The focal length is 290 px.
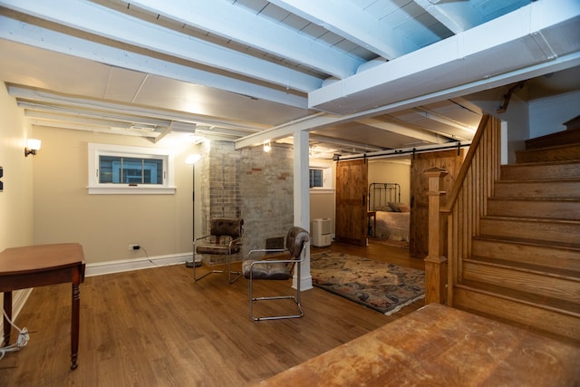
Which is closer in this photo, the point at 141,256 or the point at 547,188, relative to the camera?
the point at 547,188

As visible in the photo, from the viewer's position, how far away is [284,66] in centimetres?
242

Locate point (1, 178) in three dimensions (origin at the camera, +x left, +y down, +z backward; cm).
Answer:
(249, -13, -247)

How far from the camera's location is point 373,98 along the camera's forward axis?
239cm

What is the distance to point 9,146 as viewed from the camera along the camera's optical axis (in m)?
2.68

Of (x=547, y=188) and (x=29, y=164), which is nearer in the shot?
(x=547, y=188)

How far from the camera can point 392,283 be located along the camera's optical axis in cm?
395

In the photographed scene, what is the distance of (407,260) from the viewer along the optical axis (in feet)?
17.3

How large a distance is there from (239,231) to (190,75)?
2597 millimetres

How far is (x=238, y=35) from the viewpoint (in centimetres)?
171

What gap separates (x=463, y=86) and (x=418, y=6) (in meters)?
0.76

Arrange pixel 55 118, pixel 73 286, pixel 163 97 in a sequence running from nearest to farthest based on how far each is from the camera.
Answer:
pixel 73 286
pixel 163 97
pixel 55 118

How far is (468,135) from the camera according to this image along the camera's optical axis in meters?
4.68

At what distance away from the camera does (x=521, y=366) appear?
937 mm

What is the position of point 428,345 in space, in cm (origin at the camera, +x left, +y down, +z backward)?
(-51, 56, -106)

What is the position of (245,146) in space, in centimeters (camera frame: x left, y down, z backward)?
(77, -80, -489)

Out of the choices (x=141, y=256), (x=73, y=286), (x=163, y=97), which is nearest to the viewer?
(x=73, y=286)

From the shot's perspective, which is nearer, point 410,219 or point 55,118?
point 55,118

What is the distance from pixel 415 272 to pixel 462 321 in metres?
3.51

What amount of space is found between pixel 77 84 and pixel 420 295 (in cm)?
413

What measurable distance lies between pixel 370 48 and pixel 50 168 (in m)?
4.51

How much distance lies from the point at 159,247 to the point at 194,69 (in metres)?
3.48

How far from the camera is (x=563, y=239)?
2393mm
